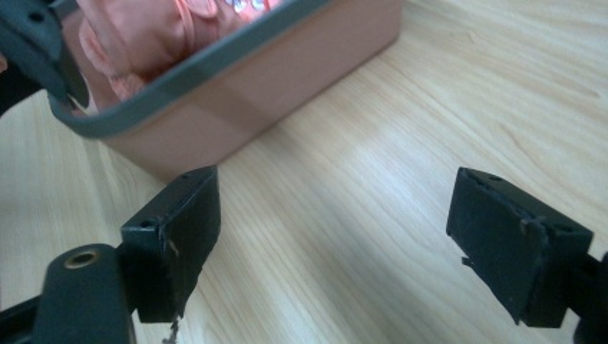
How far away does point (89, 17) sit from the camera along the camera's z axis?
155 millimetres

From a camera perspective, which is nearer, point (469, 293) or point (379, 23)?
point (469, 293)

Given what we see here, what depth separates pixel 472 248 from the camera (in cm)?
8.4

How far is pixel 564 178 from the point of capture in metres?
0.179

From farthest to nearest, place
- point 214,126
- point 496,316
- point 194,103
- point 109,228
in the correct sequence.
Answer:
point 109,228
point 214,126
point 194,103
point 496,316

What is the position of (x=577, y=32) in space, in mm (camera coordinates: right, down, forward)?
(205, -105, 233)

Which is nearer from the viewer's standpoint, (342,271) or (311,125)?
(342,271)

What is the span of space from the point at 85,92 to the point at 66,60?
0.012m

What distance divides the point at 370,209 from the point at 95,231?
20.7cm

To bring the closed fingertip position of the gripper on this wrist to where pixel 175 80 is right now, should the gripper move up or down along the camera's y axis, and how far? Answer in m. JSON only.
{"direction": "up", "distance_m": 0.056}

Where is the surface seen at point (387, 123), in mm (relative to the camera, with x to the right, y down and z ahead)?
(62, -35, 228)

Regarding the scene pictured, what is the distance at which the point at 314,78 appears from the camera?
0.241 m

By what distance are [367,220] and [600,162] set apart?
0.137 metres

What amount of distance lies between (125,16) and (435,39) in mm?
230

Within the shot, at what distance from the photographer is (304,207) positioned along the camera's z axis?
20.8 cm

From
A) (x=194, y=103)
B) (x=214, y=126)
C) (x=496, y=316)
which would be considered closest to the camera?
(x=496, y=316)

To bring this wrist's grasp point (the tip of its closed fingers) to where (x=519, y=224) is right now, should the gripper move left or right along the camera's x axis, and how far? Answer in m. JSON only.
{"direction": "right", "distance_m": 0.038}

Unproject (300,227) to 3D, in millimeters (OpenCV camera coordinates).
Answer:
(-2, 36, 202)

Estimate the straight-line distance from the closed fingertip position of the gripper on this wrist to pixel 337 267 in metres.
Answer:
0.087

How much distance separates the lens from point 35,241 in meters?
0.246

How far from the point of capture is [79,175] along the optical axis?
0.274m

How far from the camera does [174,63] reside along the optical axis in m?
0.178

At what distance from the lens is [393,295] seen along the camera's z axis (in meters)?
0.168

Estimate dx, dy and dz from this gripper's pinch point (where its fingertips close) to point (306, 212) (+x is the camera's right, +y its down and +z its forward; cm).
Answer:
(-0.7, 2.1, 9.4)

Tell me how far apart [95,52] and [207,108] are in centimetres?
6.4

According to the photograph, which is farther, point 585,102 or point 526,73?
point 526,73

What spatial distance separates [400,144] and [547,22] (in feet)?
0.532
